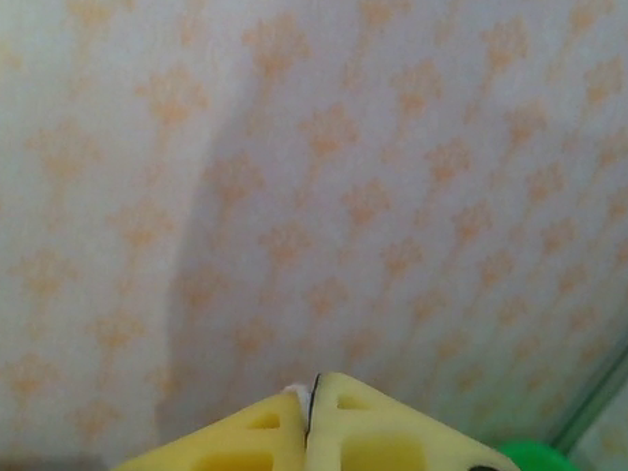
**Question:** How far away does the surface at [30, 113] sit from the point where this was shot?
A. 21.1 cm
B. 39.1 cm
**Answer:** B

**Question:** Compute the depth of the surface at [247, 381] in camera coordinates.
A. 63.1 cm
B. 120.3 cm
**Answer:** A

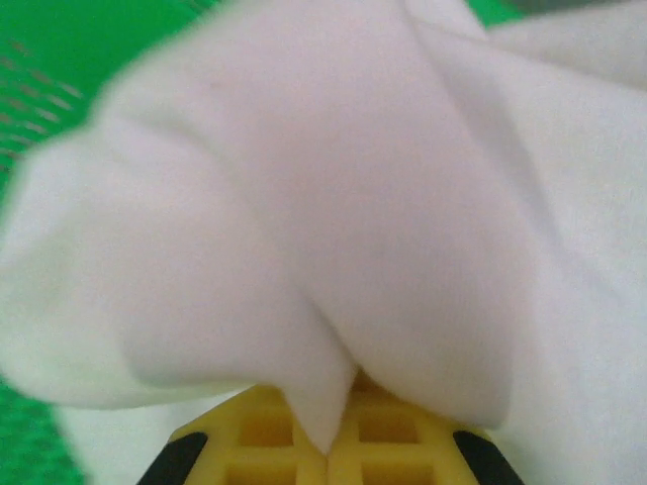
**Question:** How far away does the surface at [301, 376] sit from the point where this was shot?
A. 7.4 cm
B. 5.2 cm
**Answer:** A

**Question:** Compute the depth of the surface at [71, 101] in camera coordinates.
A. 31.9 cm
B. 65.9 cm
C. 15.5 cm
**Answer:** C

